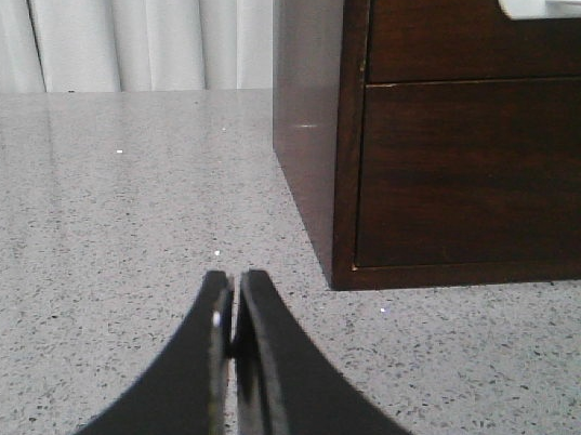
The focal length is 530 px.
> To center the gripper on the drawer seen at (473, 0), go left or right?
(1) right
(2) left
1
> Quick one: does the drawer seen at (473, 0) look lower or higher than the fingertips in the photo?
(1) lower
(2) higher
2
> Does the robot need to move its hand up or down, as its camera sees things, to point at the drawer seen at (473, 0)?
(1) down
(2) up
2
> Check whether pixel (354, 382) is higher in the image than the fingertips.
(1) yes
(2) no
2
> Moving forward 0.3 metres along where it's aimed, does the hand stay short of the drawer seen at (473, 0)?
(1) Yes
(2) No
2
